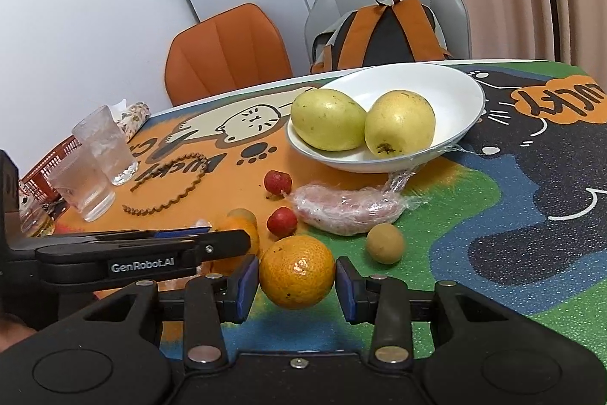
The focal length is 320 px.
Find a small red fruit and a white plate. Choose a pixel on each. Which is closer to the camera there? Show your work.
Small red fruit: at (281, 224), depth ≈ 25.6 cm
White plate: at (454, 95), depth ≈ 30.3 cm
Compare the depths: 25.6 < 30.3
Closer: small red fruit
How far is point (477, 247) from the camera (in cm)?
19.3
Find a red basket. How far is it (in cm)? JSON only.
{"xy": [34, 182], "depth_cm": 53.3}
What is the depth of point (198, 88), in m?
1.152
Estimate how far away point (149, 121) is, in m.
0.745
